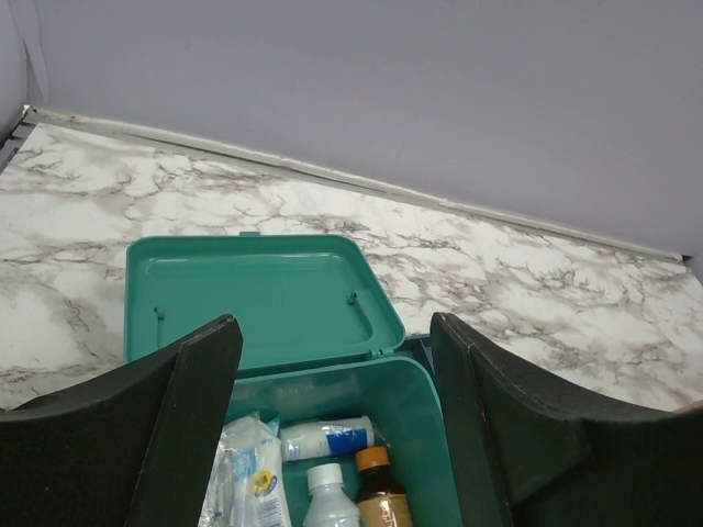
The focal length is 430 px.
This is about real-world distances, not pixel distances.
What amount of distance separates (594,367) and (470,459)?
56.6 centimetres

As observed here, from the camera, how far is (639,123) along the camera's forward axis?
614 millimetres

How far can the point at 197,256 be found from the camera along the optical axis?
396 millimetres

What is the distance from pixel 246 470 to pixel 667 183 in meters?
0.771

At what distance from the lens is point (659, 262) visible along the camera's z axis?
800mm

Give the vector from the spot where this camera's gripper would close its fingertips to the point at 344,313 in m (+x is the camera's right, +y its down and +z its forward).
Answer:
(-0.003, 0.022, 0.250)

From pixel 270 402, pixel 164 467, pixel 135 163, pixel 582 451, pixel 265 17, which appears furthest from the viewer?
pixel 135 163

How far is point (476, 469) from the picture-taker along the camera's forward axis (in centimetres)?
9.9

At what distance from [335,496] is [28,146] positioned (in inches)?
20.44

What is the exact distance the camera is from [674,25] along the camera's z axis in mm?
509

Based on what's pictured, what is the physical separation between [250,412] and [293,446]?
60 mm

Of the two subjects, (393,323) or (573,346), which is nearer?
(393,323)

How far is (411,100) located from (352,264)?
0.268 meters

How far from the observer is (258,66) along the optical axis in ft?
1.742

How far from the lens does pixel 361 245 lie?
57.8cm

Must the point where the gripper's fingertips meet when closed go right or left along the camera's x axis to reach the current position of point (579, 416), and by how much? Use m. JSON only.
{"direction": "right", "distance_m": 0.040}

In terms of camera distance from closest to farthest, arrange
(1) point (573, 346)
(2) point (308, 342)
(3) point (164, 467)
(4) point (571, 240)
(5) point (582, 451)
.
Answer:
1. (5) point (582, 451)
2. (3) point (164, 467)
3. (2) point (308, 342)
4. (1) point (573, 346)
5. (4) point (571, 240)

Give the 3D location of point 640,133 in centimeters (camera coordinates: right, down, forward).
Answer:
(41.9, -20.0, 62.5)

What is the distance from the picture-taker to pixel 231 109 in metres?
0.574

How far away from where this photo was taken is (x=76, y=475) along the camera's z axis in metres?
0.061

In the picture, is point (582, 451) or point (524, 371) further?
point (524, 371)

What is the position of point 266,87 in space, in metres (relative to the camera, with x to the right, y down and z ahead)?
(-0.115, -0.235, 0.553)

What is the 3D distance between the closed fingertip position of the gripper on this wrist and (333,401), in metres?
0.236

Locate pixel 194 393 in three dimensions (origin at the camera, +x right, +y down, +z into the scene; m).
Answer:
(-0.040, 0.031, 0.106)

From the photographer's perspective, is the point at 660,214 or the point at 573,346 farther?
the point at 660,214

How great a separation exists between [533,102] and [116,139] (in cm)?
55.7

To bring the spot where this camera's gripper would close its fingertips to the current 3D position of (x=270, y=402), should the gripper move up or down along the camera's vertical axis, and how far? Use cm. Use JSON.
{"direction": "down", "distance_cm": 8.3}
